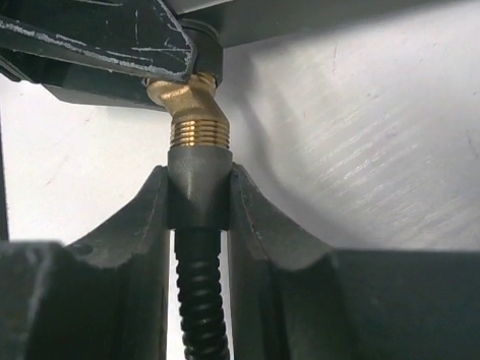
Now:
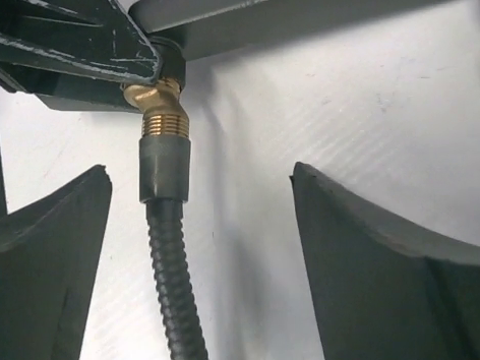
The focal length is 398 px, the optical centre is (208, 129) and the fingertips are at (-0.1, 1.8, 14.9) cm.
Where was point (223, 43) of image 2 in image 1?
[271, 26]
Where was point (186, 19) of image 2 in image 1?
out of view
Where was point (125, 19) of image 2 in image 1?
out of view
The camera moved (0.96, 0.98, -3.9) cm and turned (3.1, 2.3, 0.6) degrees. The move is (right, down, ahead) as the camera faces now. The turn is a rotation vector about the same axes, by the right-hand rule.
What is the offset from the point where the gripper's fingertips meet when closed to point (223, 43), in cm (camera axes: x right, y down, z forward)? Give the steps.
Same point in image 1: (271, 26)
Lens distortion: small
With the camera's turn undone = (271, 26) rotated by (-3.1, -2.3, -0.6) degrees = (253, 49)
Shift in x = 253 − 223 = 30 px
Pixels from centre = 253 − 208 = 45 px
Depth = (focal length × move right − pixels from centre × move ahead) ÷ shift = (398 × 0.96 − 45 × (-3.9)) ÷ 30 = (382.08 − (-175.5)) ÷ 30 = 557.58 ÷ 30 = 18.6 cm
Right of the camera = (x − centre x) × depth ÷ focal length = (223 − 208) × 18.6 ÷ 398 = 0.7 cm
Down from the camera = (y − centre y) × depth ÷ focal length = (43 − 129) × 18.6 ÷ 398 = -4.0 cm
Offset = (right, down, depth) − fingertips = (0.7, -4.0, 18.6) − (-0.1, 1.8, 14.9) = (0.8, -5.8, 3.7) cm
Between the fingers? no
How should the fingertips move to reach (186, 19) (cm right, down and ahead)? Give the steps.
Same point in image 1: out of view, so can't triangulate
Depth by eye ≈ 17.1 cm
Right of the camera = (x − centre x) × depth ÷ focal length = (186 − 208) × 17.1 ÷ 398 = -0.9 cm
Down from the camera = (y − centre y) × depth ÷ focal length = (19 − 129) × 17.1 ÷ 398 = -4.7 cm
Offset = (right, down, depth) − fingertips = (-0.9, -4.7, 17.1) − (-0.1, 1.8, 14.9) = (-0.8, -6.5, 2.2) cm
Between the fingers? no
